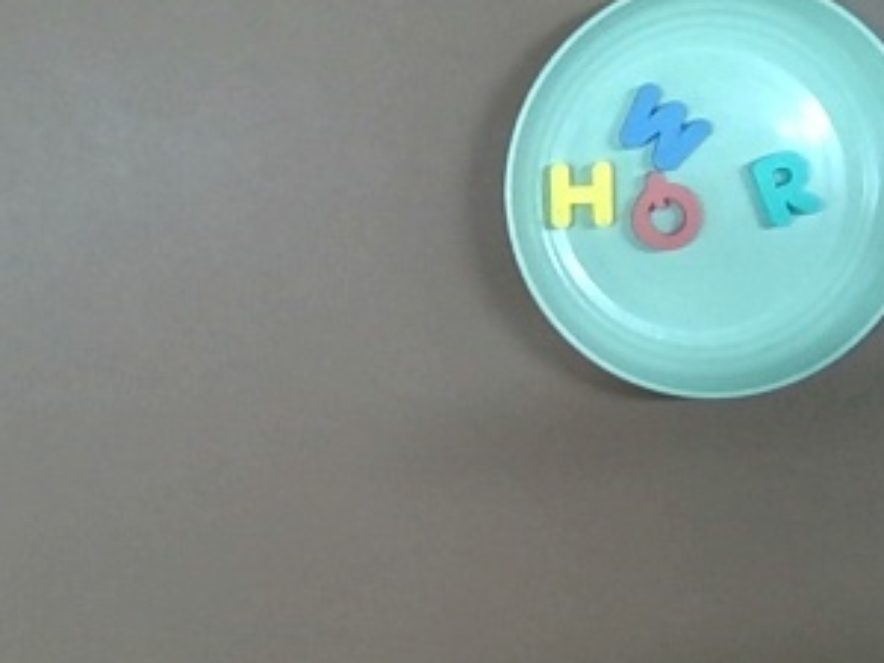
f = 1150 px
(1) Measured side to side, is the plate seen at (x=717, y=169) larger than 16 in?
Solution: No.
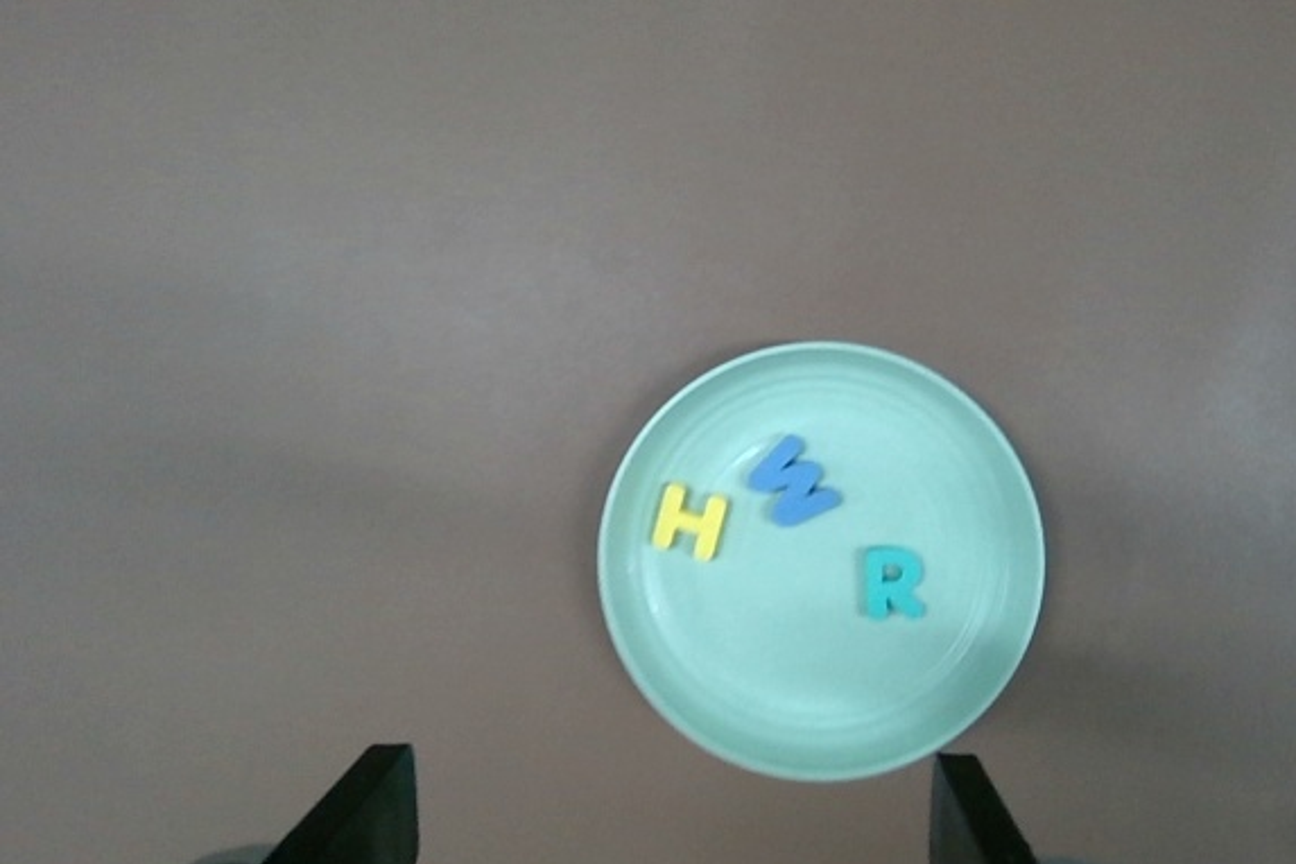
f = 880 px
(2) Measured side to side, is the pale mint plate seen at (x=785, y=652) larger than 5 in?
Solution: Yes.
